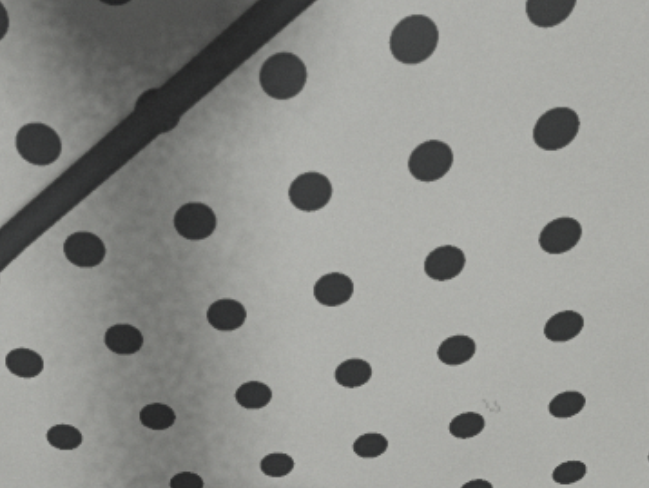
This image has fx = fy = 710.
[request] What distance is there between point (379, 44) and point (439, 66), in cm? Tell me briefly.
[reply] A straight line from point (379, 44) to point (439, 66) would be 0.8 centimetres long.
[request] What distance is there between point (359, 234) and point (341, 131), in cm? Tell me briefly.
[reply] A straight line from point (359, 234) to point (341, 131) would be 1.5 centimetres long.
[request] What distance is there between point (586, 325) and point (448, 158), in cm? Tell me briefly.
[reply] A straight line from point (586, 325) to point (448, 158) would be 3.7 centimetres long.
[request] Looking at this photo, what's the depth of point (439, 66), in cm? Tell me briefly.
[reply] Relative to the camera, point (439, 66) sits at a depth of 9.0 centimetres.
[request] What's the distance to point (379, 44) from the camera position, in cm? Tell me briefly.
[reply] From where the picture was taken, point (379, 44) is about 8.7 centimetres away.
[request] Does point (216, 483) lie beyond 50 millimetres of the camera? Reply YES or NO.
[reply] YES
